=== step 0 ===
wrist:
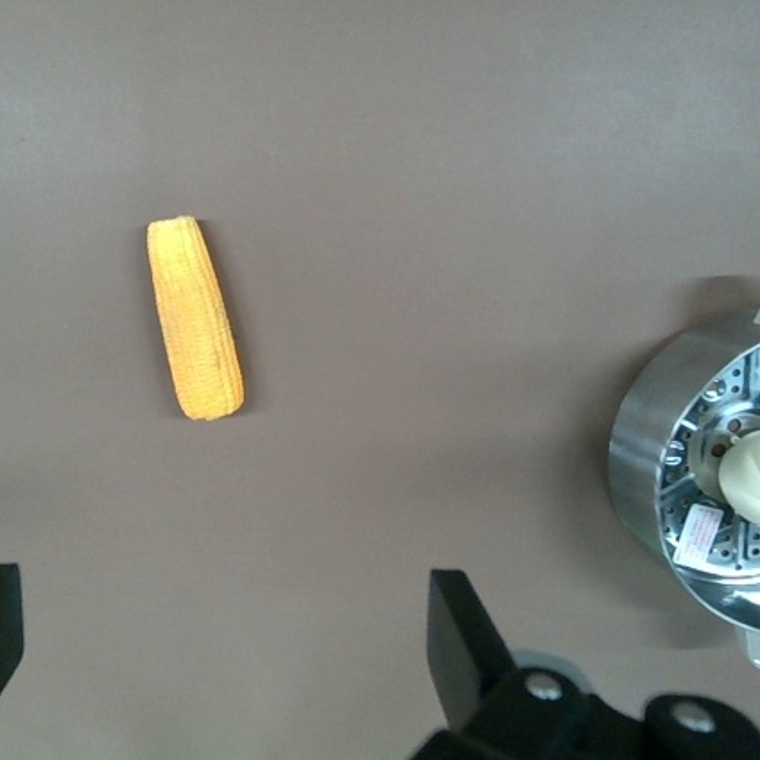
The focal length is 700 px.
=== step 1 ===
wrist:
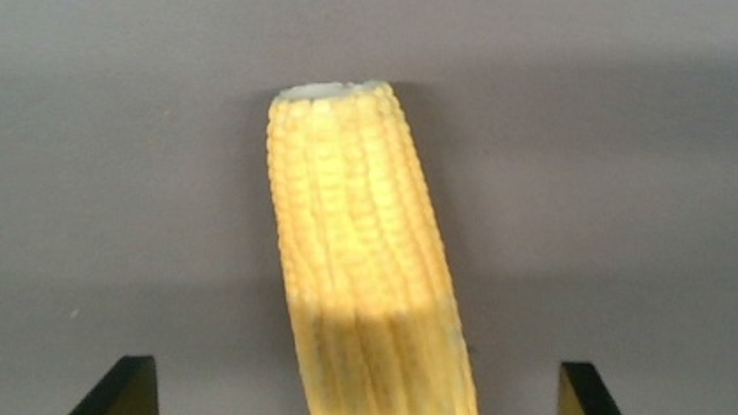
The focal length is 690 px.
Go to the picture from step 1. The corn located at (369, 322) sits 0.020 metres from the gripper's fingertips.
